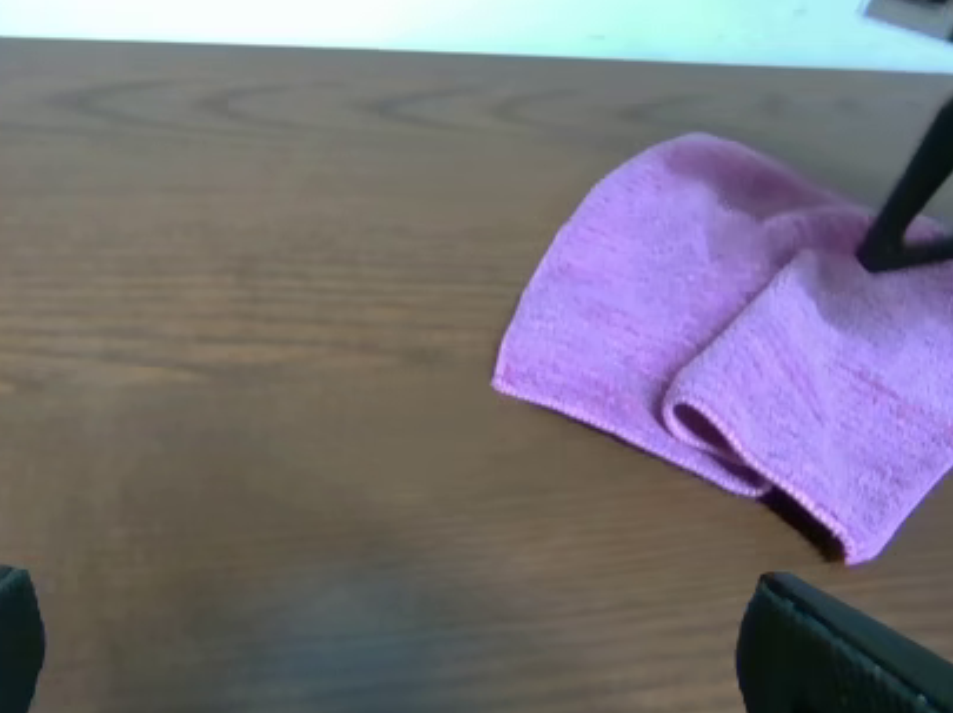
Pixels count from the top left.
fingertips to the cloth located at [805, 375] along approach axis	23.6 centimetres.
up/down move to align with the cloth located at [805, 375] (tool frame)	9.6 centimetres down.
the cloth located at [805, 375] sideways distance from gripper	19.3 centimetres right.
